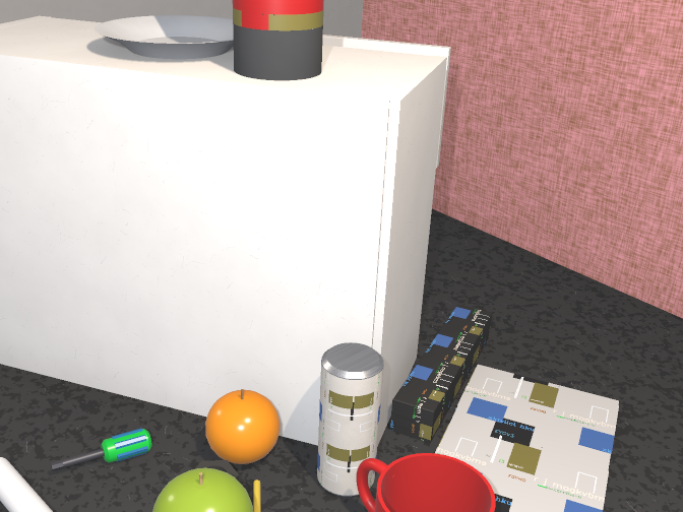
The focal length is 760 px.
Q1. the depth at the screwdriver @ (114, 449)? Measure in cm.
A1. 69.8

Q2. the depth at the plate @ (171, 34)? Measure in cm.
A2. 76.4

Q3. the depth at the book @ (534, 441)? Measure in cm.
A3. 75.0

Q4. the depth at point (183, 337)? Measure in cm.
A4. 74.2

